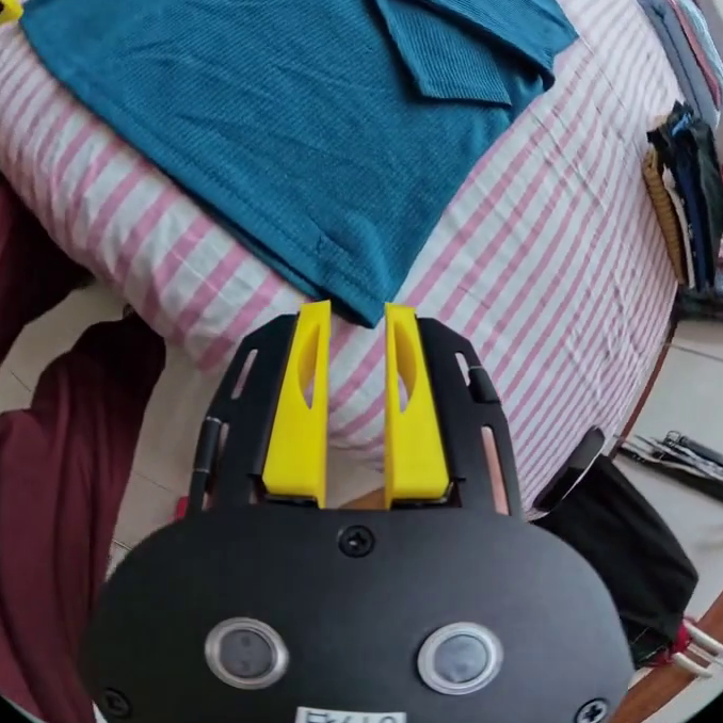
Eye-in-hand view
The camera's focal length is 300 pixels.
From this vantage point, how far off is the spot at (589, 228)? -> It's about 32.4 centimetres away.
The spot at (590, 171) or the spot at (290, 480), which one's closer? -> Should be the spot at (290, 480).
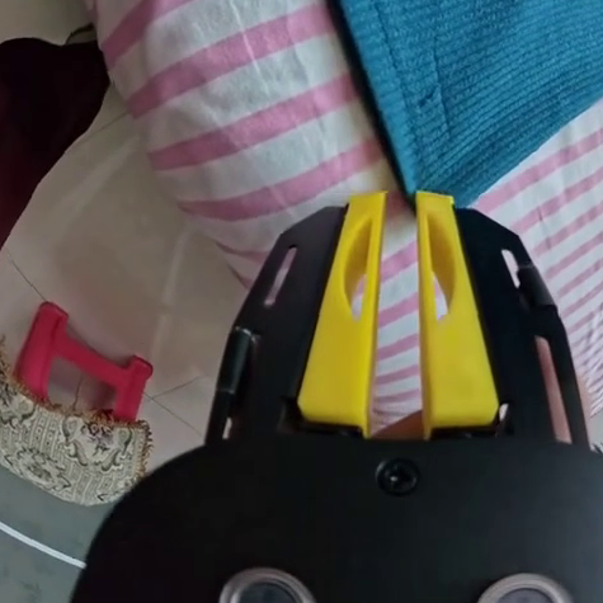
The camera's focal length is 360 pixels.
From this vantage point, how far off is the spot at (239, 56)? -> It's about 12.8 centimetres away.
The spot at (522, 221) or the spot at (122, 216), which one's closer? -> Should be the spot at (522, 221).
